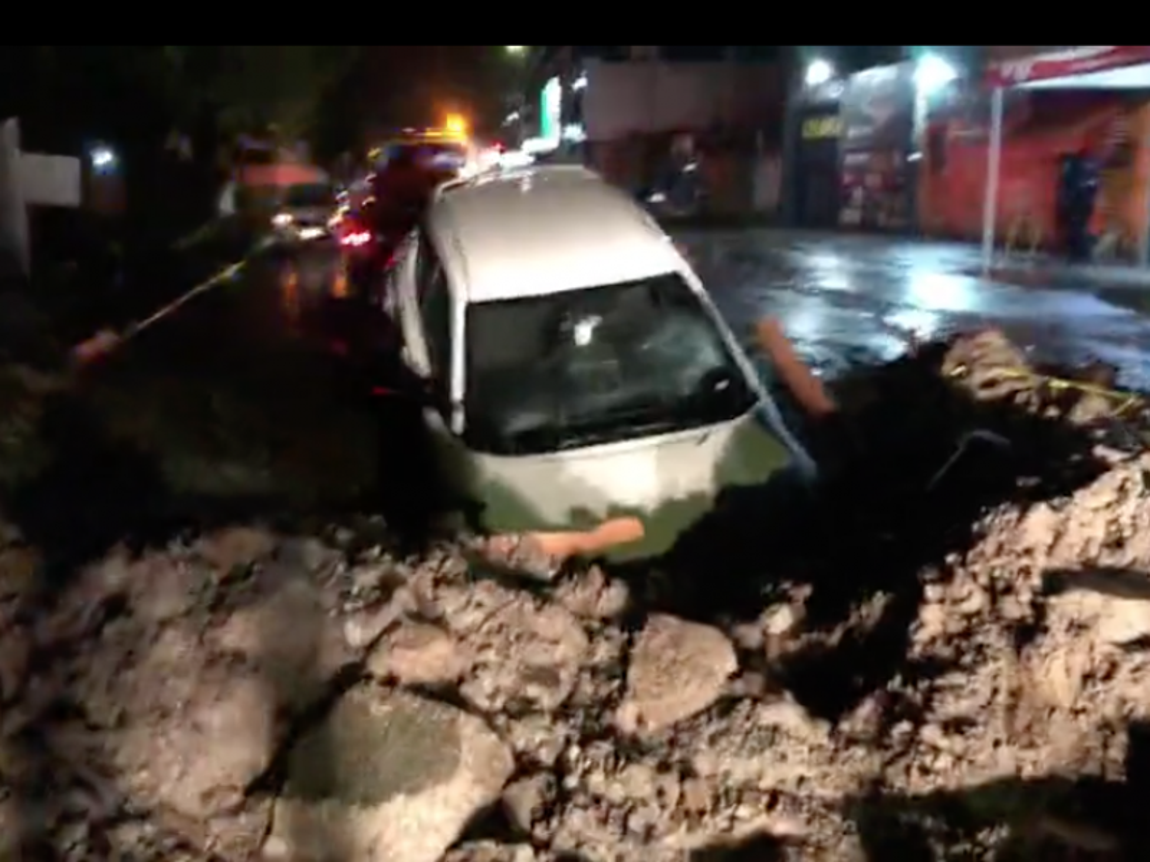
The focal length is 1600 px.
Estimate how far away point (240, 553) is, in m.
5.994
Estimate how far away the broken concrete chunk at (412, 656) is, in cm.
538.3
